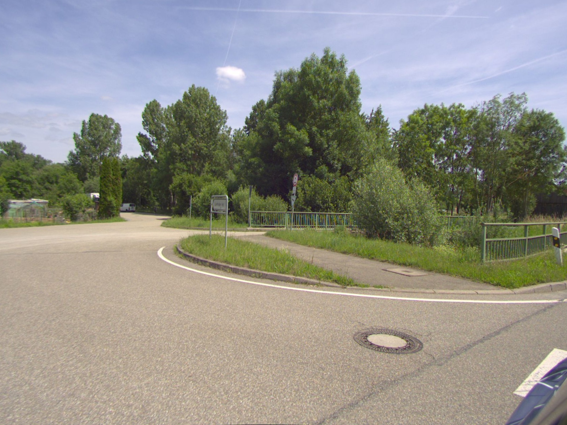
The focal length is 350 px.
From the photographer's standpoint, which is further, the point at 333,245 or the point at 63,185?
the point at 63,185

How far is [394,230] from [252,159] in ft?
55.8

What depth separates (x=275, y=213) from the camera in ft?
76.9

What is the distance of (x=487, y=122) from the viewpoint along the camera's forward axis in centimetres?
3349

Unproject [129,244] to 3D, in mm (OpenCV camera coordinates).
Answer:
(-5313, 1058, 11910)

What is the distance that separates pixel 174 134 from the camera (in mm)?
57968

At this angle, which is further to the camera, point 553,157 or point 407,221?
point 553,157

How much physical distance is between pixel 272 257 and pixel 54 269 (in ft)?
15.6

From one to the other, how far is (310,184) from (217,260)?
1845cm

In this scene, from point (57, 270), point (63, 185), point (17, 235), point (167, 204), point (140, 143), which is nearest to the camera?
point (57, 270)

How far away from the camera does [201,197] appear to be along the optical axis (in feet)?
87.9

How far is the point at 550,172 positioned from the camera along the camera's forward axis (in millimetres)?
37659

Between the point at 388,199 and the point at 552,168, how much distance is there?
1285 inches

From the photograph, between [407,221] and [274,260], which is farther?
[407,221]

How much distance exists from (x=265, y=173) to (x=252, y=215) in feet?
36.5

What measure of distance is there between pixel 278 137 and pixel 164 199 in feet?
180

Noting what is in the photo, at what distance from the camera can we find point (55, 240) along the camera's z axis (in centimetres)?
1270

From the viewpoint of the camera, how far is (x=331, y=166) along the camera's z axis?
2873 cm

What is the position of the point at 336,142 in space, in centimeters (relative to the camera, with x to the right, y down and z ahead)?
(410, -526, 2765)

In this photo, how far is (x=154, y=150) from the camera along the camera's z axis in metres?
71.8

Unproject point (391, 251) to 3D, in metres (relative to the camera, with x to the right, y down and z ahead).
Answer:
(3.00, 1.05, 9.99)

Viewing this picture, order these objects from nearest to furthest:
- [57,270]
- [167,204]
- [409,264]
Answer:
[57,270] → [409,264] → [167,204]

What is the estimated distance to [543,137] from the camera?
39.0m
